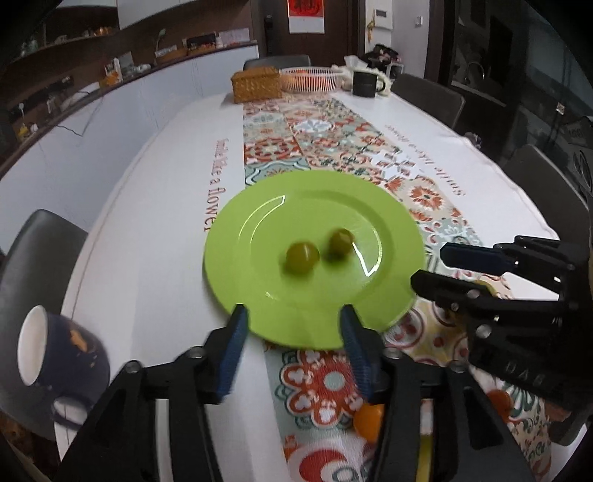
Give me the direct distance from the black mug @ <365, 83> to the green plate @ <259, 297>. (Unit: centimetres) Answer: 77.3 centimetres
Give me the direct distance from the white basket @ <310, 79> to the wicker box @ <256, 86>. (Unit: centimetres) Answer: 18.2 centimetres
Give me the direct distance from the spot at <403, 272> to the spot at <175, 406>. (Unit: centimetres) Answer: 19.7 centimetres
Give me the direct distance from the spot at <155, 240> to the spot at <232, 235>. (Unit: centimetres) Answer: 11.8 centimetres
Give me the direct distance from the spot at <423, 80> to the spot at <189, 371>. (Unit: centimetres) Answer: 97.4 centimetres
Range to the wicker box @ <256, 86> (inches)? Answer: 22.5 inches
